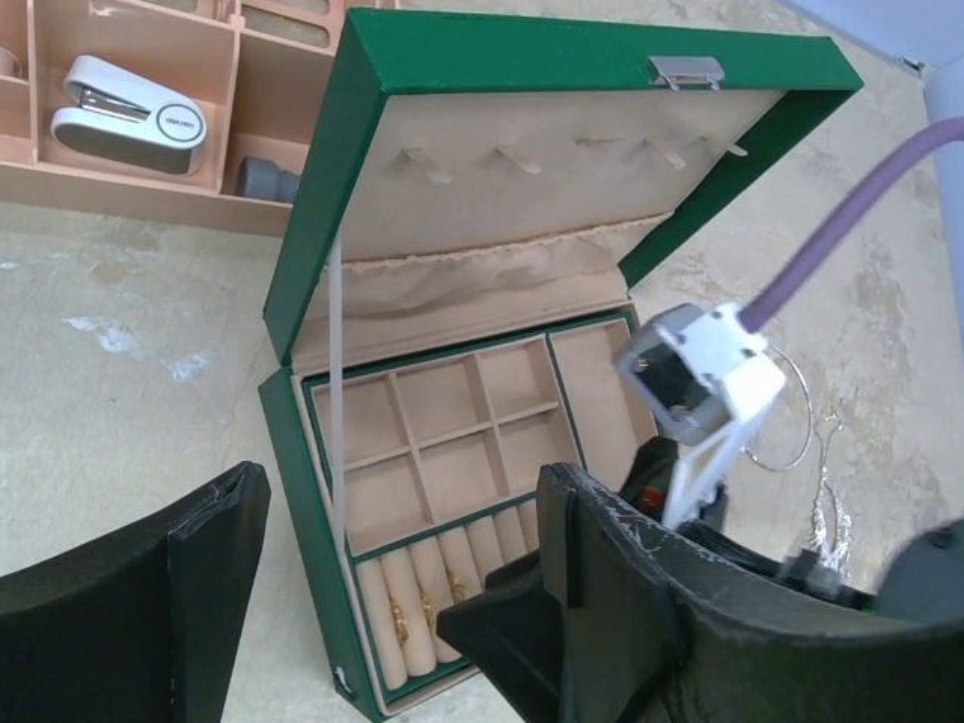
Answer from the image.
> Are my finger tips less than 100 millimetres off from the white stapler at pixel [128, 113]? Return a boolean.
false
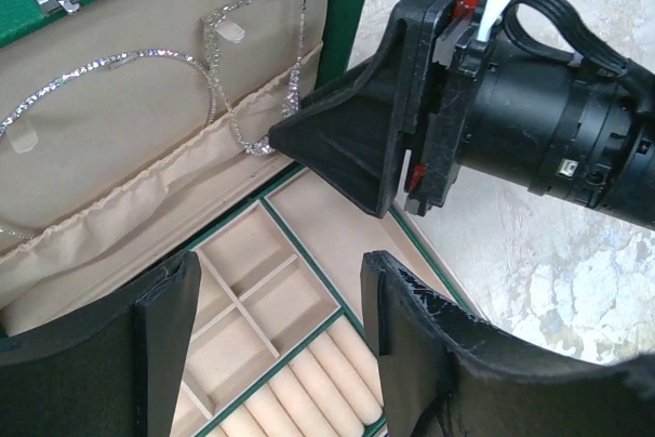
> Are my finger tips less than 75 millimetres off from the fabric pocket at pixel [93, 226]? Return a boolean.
false
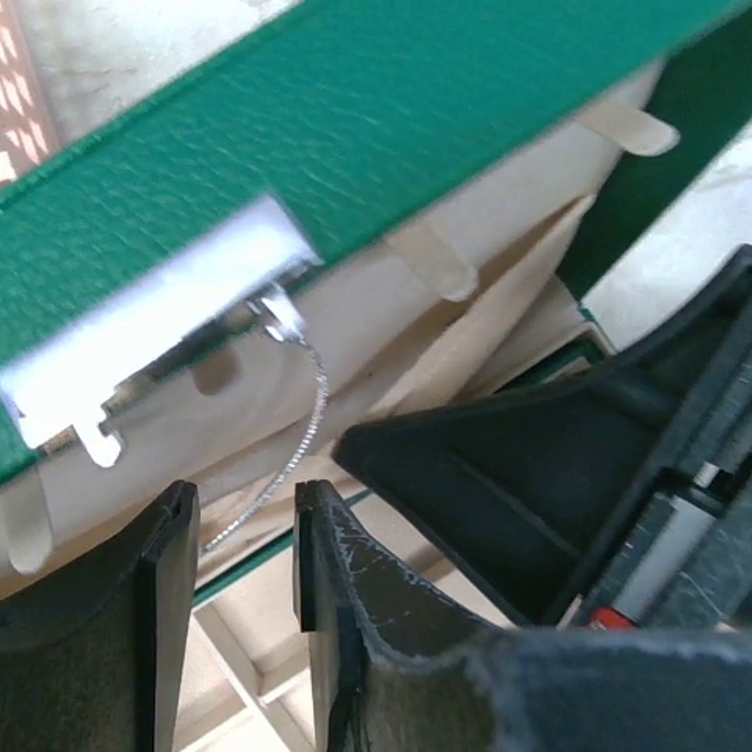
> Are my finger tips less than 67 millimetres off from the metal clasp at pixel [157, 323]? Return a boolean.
false
